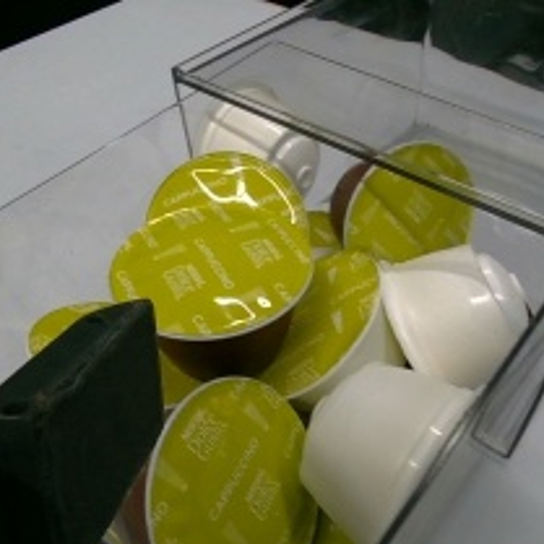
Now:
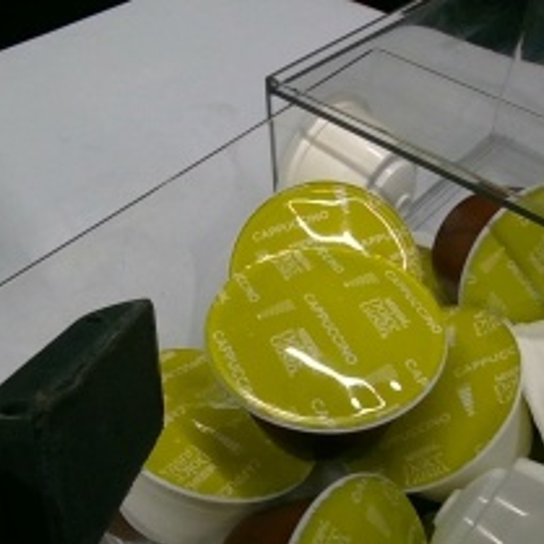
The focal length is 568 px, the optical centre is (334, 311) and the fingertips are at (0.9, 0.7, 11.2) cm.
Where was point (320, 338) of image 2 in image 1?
[204, 270]
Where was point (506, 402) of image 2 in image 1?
[366, 317]
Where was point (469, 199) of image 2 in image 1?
[358, 165]
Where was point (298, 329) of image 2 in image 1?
[186, 265]
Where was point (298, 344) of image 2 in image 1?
[185, 276]
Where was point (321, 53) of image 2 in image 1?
[223, 45]
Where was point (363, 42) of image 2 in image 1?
[263, 36]
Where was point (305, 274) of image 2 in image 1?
[198, 224]
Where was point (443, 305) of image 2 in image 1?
[322, 247]
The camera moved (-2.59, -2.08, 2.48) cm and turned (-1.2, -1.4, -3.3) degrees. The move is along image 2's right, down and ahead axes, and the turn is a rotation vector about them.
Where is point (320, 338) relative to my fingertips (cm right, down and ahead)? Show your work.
In image 1: (204, 270)
Lens distortion: small
Corrected for the turn = (204, 270) rotated by (1.2, 1.4, 3.3) degrees = (221, 251)
Disparity in x = 221 − 320 = -99 px
Pixels from centre = 221 − 334 = -113 px
Depth = (focal length × move right − pixels from centre × move ahead) ÷ disparity = (568 × (-2.59) − (-113) × 2.48) ÷ (-99) = (-1471.12 − (-280.24)) ÷ (-99) = -1190.88 ÷ (-99) = 12.0 cm
Right of the camera = (x − centre x) × depth ÷ focal length = (320 − 334) × 12.0 ÷ 568 = -0.3 cm
Down from the camera = (y − centre y) × depth ÷ focal length = (338 − 311) × 12.0 ÷ 568 = 0.6 cm
From the fingertips = (right, down, depth) − fingertips = (-0.3, 0.6, 12.0) − (0.9, 0.7, 11.2) = (-1.2, -0.1, 0.8) cm
If I closed now, would that point be between the fingertips? maybe
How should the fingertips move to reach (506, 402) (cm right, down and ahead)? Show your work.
In image 1: (366, 317)
Lens distortion: small
Corrected for the turn = (366, 317) rotated by (1.2, 1.4, 3.3) degrees = (380, 307)
Disparity in x = 380 − 506 = -126 px
Pixels from centre = 380 − 334 = 46 px
Depth = (focal length × move right − pixels from centre × move ahead) ÷ disparity = (568 × (-2.59) − 46 × 2.48) ÷ (-126) = (-1471.12 − 114.08) ÷ (-126) = -1585.2 ÷ (-126) = 12.6 cm
Right of the camera = (x − centre x) × depth ÷ focal length = (506 − 334) × 12.6 ÷ 568 = 3.8 cm
Down from the camera = (y − centre y) × depth ÷ focal length = (402 − 311) × 12.6 ÷ 568 = 2.0 cm
From the fingertips = (right, down, depth) − fingertips = (3.8, 2.0, 12.6) − (0.9, 0.7, 11.2) = (2.9, 1.3, 1.4) cm
If I closed now, would that point be between the fingertips? maybe
